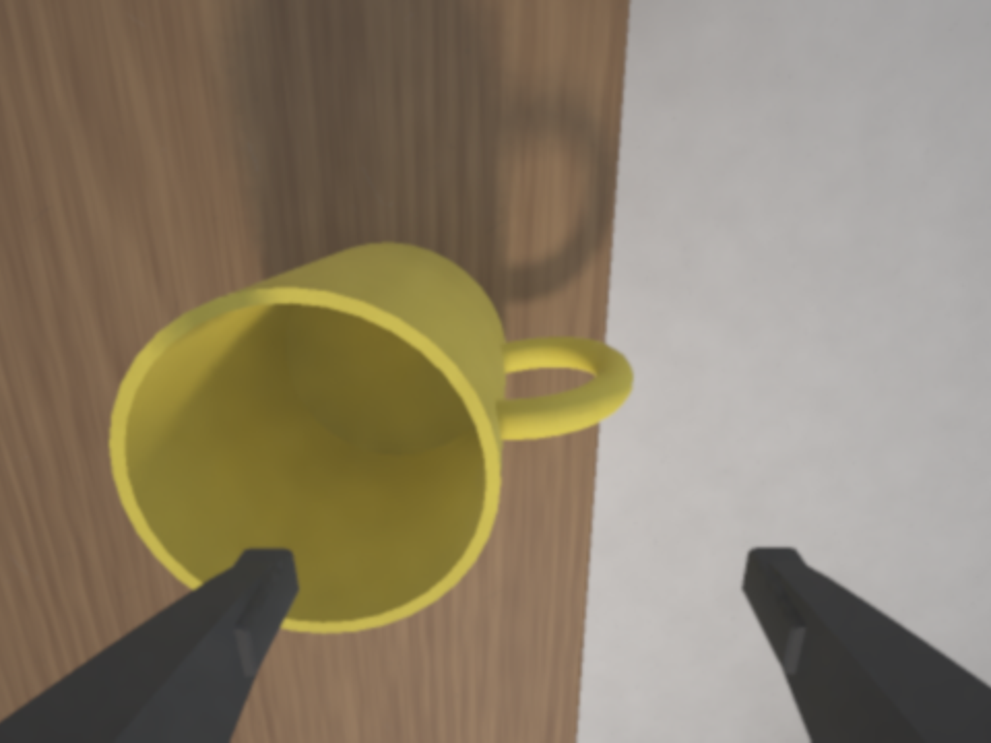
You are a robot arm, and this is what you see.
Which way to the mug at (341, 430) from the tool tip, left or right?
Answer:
Left
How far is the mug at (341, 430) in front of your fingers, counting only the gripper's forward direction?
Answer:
3.9in
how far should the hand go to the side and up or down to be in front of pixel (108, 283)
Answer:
Left: 5.7in / up: 1.5in
